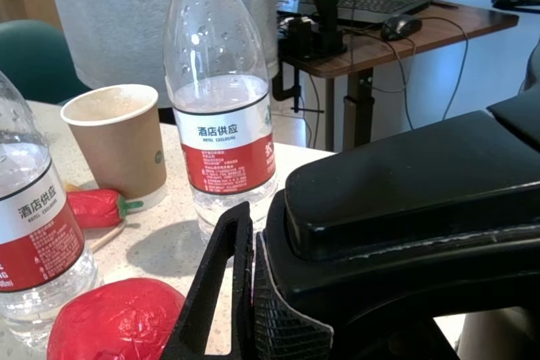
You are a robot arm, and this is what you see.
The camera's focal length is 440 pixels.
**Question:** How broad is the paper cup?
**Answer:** 6.6 centimetres

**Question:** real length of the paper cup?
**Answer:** 10.0 centimetres

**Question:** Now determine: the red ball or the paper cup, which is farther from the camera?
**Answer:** the paper cup

